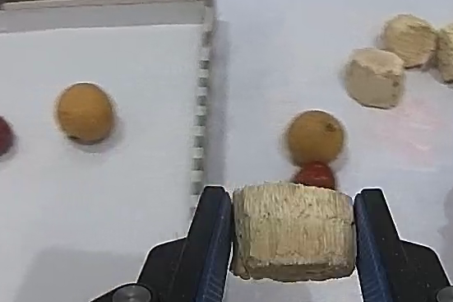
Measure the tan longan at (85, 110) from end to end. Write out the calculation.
Real span ≈ 2.9 cm
Opposite edges: (85, 82), (85, 146)
Span in pixels = 146 − 82 = 64 px
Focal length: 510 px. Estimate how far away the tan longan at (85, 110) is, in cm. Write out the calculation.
Distance from the camera = focal length × real span / span in pixels = 510 × 2.9 / 64 = 23.1 cm
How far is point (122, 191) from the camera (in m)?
0.208
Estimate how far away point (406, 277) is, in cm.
8.6
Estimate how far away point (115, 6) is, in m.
0.273
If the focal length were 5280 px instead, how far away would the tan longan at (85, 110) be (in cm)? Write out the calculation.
Distance from the camera = focal length × real span / span in pixels = 5280 × 2.9 / 64 = 239.2 cm
